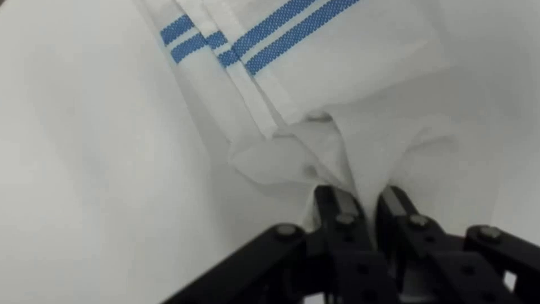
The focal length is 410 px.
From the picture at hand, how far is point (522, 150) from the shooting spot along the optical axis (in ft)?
0.92

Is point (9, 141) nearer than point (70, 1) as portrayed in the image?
No

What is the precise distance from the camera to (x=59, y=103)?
0.30 m

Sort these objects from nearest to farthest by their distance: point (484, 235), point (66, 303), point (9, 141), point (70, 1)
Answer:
1. point (484, 235)
2. point (70, 1)
3. point (9, 141)
4. point (66, 303)

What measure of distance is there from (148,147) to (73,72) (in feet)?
0.24

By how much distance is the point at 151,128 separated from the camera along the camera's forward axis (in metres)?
0.30

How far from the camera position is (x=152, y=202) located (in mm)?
317

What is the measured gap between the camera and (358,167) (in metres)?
0.16

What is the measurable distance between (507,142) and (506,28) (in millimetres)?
76

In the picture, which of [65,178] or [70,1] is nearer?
[70,1]

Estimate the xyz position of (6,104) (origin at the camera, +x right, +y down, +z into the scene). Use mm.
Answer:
(-193, -35, 306)

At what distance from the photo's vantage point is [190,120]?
297mm

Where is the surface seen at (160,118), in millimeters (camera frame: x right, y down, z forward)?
(-79, -24, 299)

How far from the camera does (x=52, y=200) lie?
1.065ft

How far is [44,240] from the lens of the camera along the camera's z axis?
0.34 m

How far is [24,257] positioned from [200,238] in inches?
5.88

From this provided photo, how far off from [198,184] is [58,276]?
0.15 meters

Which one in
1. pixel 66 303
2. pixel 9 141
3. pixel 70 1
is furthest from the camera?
pixel 66 303

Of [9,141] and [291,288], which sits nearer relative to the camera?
[291,288]

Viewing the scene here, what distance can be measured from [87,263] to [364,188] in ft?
0.89

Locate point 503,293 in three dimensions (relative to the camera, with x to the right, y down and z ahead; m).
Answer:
(0.051, 0.031, 0.089)

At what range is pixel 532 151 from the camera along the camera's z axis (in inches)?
11.03
